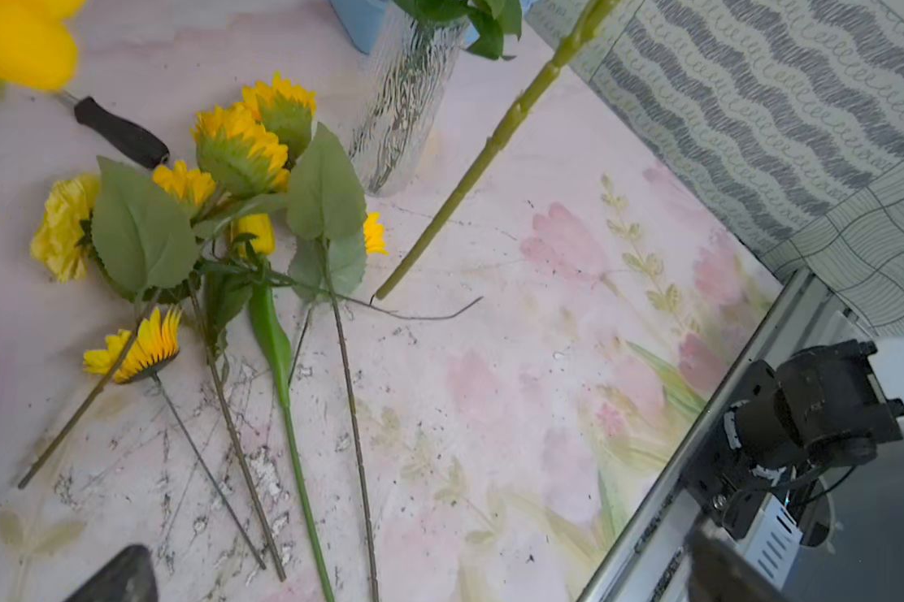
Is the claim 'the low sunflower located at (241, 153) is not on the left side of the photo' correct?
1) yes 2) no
2)
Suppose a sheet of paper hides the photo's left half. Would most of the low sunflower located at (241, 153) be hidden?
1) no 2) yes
2)
